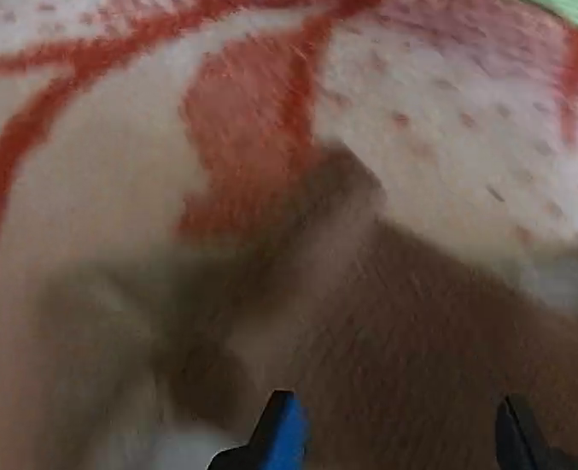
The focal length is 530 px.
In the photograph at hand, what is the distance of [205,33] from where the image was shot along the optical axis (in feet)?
0.736

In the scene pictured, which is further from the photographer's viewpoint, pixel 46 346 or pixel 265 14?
pixel 265 14

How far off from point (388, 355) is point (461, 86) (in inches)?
5.63

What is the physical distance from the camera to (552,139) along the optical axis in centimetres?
23.6

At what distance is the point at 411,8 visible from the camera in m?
0.228

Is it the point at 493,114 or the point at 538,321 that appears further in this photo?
the point at 493,114

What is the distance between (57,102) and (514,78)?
21.3cm

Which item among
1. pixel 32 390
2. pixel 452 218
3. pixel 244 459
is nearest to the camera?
pixel 244 459

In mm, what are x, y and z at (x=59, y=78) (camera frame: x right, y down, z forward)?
(-100, -66, 203)

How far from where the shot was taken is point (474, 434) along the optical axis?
5.66 inches

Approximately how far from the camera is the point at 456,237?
0.205 meters

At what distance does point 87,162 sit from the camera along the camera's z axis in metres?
0.192

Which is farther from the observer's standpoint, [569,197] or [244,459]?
[569,197]

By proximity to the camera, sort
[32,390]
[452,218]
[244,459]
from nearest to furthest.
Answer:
[244,459]
[32,390]
[452,218]

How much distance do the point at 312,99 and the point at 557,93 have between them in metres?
0.132

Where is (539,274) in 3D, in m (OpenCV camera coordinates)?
(0.103, 0.016, 0.201)

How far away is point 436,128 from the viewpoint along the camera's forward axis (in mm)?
229

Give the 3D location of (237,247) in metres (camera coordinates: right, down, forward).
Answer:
(-0.018, 0.004, 0.183)

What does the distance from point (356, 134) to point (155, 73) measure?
9.0 centimetres

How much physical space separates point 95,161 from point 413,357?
13.6 centimetres

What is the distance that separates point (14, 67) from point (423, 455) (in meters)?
0.220

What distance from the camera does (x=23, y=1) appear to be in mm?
217

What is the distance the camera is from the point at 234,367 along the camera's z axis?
13.9 centimetres
